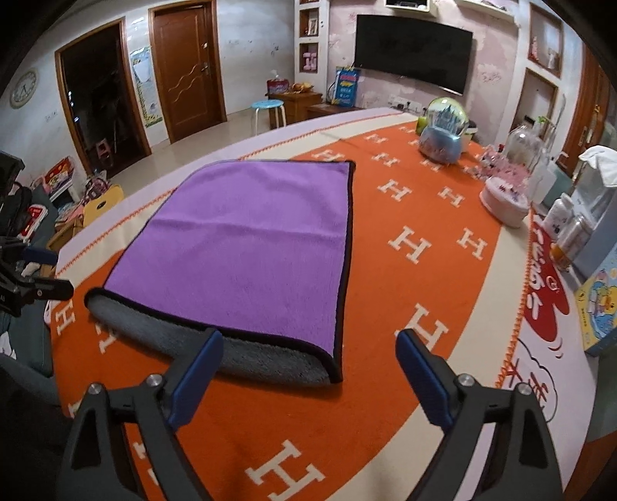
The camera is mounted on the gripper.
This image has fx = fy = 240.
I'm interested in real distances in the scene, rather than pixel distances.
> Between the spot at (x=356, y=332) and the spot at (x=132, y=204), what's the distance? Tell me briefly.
That's roughly 0.428 m.
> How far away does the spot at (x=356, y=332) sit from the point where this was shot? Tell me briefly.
Close to 0.203 m.
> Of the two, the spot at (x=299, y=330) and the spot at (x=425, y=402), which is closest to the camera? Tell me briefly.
The spot at (x=425, y=402) is nearer.
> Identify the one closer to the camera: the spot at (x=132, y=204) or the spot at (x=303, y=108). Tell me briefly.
The spot at (x=132, y=204) is closer to the camera.
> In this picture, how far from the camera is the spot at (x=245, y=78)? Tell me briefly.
The depth is 2.636 m.
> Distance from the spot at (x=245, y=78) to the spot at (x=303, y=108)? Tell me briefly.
They're about 1.608 m apart.
